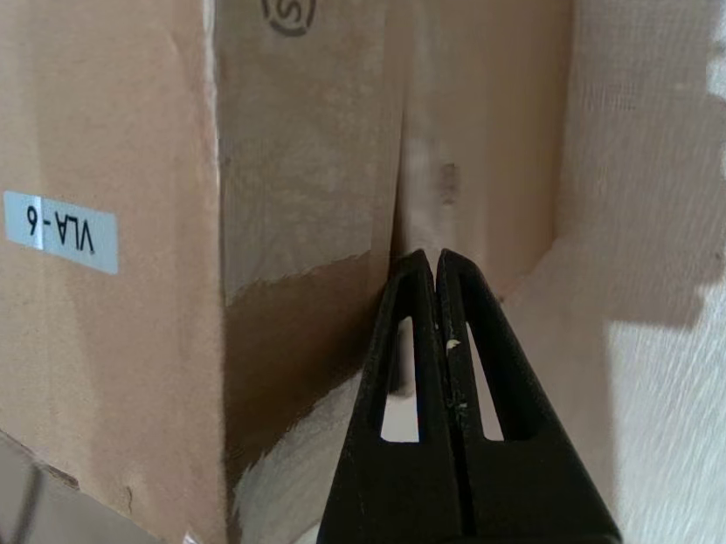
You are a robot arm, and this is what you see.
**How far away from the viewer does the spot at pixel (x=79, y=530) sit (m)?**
About 0.732 metres.

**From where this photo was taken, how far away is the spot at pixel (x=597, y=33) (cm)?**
20.2 centimetres, roughly.

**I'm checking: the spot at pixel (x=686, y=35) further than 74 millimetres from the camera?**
yes

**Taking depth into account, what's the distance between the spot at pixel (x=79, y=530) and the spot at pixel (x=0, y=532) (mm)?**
That's roughly 356 millimetres.

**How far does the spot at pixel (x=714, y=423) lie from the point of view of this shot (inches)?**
Looks like 9.0 inches.

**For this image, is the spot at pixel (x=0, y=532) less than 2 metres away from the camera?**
yes

